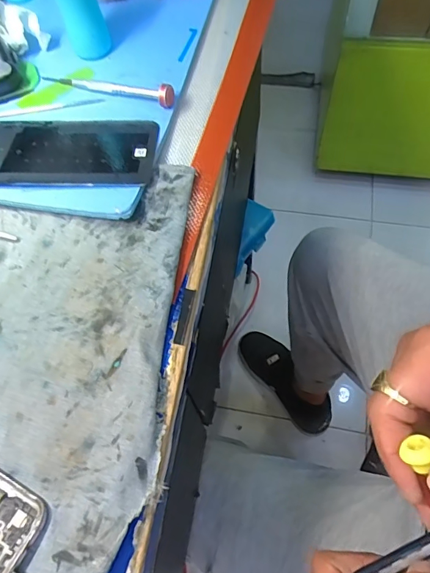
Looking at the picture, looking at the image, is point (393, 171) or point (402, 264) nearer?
point (402, 264)

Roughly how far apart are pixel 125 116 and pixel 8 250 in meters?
0.143

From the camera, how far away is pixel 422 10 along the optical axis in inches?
34.02

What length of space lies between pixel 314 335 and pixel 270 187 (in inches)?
31.14

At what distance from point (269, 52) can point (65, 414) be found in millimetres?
1573

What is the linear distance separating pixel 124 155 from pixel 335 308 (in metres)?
0.347

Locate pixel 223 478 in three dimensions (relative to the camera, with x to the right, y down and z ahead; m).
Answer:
(0.010, 0.212, 0.465)

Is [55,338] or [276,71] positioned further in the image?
[276,71]

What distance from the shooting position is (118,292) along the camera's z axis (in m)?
0.283

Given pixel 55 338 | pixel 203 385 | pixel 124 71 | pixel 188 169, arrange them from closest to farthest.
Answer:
1. pixel 55 338
2. pixel 188 169
3. pixel 124 71
4. pixel 203 385

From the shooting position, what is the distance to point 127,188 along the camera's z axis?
303 mm

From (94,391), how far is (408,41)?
99.6 cm

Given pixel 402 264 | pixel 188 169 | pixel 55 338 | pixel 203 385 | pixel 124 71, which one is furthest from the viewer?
pixel 402 264

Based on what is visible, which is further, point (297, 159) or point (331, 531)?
point (297, 159)

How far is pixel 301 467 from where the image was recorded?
484mm

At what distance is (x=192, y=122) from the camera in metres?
0.356

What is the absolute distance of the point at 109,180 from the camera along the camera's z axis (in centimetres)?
31.0

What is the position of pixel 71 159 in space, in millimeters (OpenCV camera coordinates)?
(-111, -98, 325)

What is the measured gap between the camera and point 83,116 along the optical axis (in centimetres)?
35.0

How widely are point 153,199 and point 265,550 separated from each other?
34.6cm

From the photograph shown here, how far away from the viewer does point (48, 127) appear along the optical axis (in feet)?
1.134

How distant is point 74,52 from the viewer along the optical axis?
384 mm

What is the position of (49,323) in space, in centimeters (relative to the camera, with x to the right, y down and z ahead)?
(-10.9, 2.4, 27.7)
